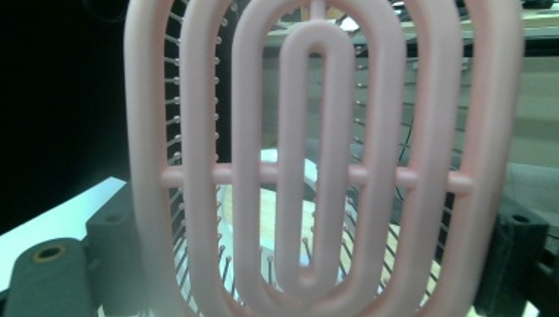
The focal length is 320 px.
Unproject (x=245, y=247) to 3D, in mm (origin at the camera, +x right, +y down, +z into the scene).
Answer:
(-7, 19, 67)

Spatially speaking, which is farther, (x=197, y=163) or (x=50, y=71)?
(x=50, y=71)

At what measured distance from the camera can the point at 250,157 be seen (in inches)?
2.52

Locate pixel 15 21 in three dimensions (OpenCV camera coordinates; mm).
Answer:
(-848, -441, 986)

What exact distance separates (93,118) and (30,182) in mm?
333

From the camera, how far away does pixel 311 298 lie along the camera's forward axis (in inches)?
2.78

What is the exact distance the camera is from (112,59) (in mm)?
1303

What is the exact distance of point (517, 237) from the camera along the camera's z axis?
7.0 cm

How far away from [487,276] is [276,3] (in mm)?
76

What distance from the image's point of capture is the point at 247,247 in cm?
6.7

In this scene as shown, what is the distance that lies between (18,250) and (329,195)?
42.9 centimetres

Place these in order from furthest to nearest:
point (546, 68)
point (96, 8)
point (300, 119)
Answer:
point (96, 8) → point (546, 68) → point (300, 119)

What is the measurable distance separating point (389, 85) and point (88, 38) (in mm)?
1450

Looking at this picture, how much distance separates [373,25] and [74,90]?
55.82 inches

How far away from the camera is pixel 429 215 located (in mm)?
67

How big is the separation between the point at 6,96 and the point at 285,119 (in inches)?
51.88

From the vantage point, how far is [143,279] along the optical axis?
7.1cm

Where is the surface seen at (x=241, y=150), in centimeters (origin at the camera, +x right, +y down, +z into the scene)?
(-0.8, -0.2, 6.4)

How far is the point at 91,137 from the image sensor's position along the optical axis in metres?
1.290

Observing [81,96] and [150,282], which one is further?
[81,96]

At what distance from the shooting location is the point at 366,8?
6.2 centimetres

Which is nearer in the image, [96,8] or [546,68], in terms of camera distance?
[546,68]

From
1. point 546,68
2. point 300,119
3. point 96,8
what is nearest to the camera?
point 300,119
